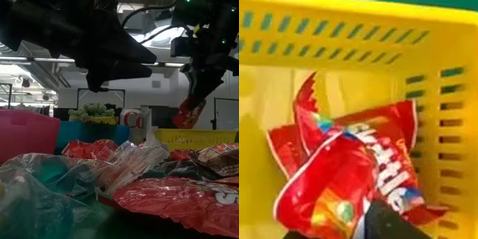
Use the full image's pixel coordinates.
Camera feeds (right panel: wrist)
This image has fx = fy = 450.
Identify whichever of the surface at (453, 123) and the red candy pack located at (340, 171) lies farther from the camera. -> the surface at (453, 123)
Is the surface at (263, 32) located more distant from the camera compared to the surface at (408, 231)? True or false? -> true
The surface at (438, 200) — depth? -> Maybe 19.6 cm.
